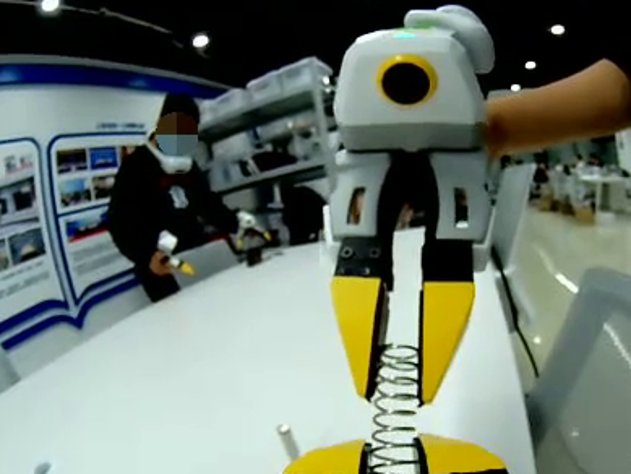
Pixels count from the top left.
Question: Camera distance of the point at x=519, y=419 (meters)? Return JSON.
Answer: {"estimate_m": 0.26}

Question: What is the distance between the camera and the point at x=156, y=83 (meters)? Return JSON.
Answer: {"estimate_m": 2.63}

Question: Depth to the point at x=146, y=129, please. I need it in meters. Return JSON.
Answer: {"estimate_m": 2.53}

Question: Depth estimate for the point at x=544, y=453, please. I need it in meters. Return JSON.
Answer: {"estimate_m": 0.23}

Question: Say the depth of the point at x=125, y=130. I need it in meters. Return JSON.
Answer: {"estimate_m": 2.33}

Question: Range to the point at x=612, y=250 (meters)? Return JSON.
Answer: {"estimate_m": 2.49}

